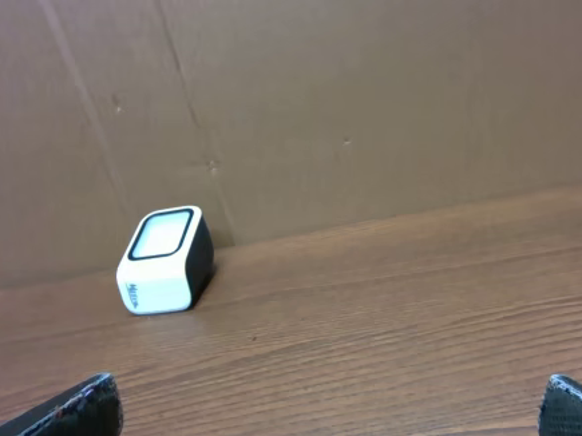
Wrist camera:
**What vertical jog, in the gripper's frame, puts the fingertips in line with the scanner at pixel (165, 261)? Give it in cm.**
down 16.1

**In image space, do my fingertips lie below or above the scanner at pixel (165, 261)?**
below

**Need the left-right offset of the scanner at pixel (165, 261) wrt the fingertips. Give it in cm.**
left 19.1

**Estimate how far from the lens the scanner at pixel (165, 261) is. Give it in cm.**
50.2

